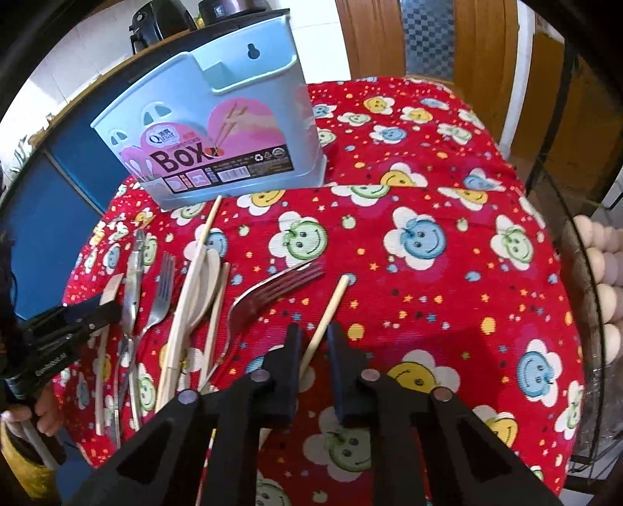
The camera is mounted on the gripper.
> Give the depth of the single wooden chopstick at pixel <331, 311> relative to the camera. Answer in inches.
I'd say 5.0 inches.
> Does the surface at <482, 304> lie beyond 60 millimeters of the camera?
Yes.
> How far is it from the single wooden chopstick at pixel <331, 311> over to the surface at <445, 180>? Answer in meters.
Best guess: 0.145 meters.
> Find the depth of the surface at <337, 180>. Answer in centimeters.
I'd estimate 18.9 centimeters.
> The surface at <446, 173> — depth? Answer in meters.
Close to 0.167 meters.
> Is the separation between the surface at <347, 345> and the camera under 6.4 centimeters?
No.
